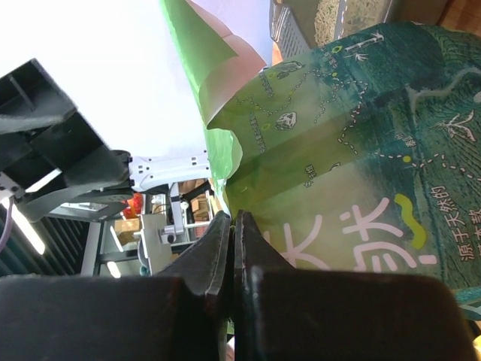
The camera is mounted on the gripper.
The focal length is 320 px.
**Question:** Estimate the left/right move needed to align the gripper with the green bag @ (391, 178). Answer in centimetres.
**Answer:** About 7.2 cm right.

